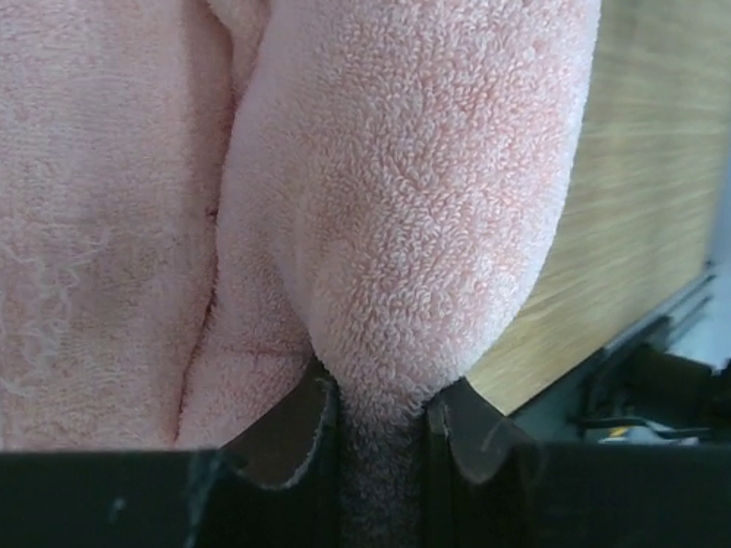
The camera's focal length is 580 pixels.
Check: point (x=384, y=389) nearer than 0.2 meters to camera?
yes
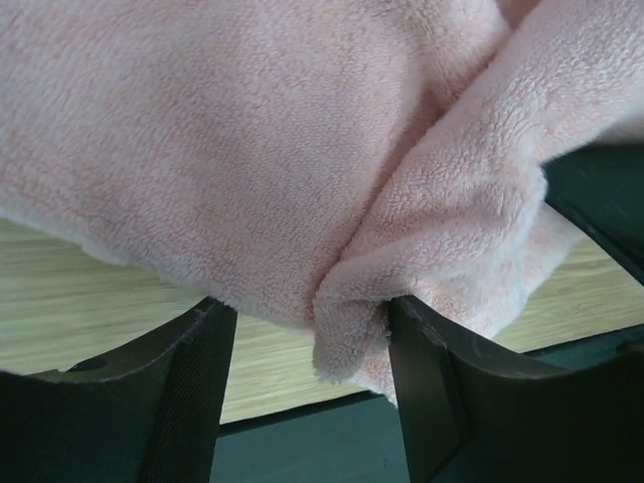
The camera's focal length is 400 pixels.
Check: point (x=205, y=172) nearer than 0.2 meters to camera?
yes
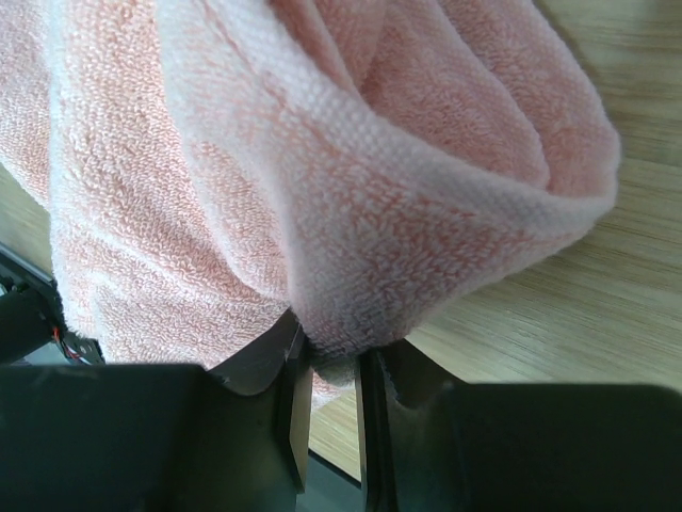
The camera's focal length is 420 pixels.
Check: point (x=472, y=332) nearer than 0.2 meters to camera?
yes
